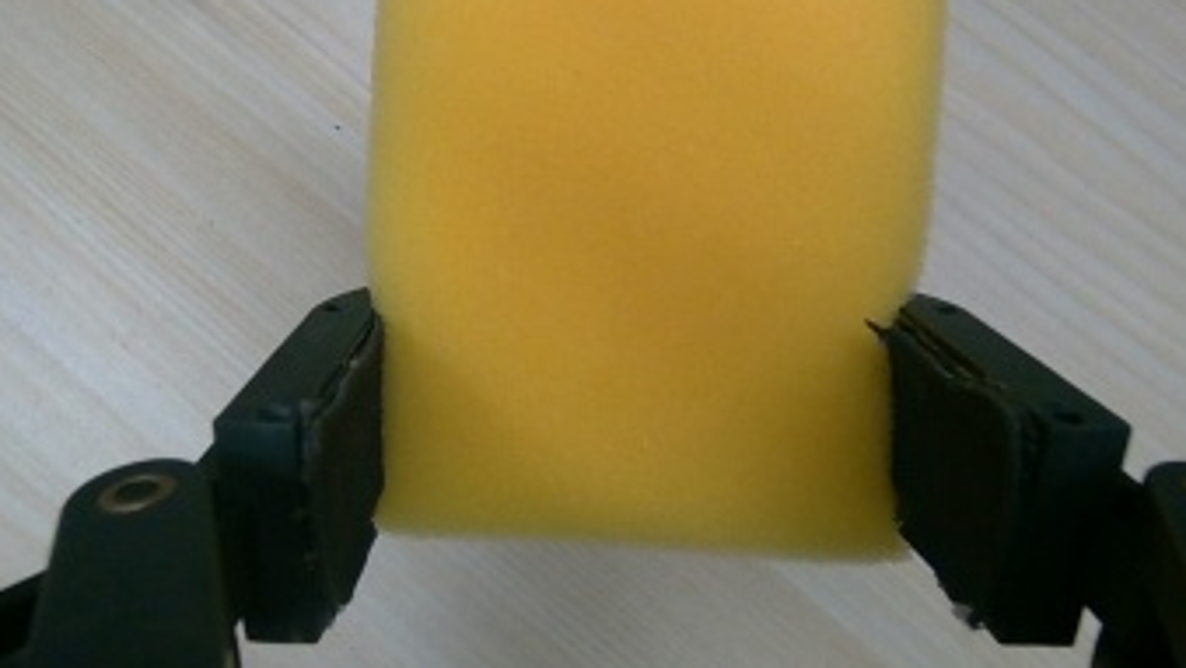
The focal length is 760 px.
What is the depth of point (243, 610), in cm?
7.0
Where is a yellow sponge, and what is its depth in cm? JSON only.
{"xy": [662, 29], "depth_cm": 9.0}
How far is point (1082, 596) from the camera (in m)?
0.069
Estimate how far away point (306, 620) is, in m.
0.071
